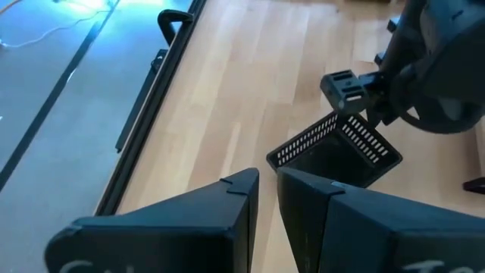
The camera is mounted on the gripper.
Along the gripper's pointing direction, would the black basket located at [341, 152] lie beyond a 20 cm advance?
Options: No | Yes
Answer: Yes
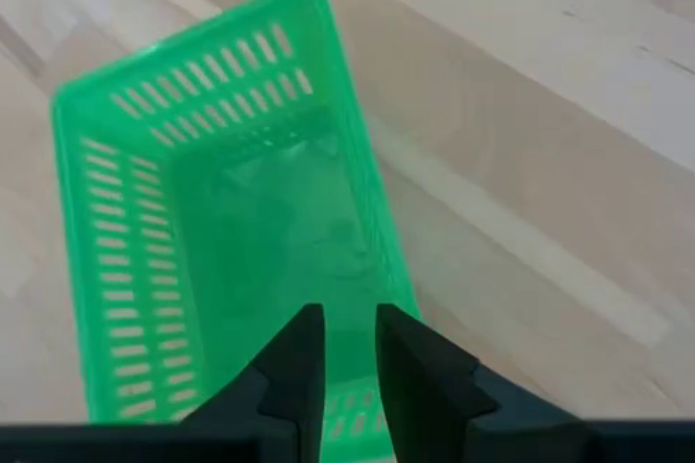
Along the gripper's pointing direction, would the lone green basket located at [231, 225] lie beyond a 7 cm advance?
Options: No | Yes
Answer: Yes
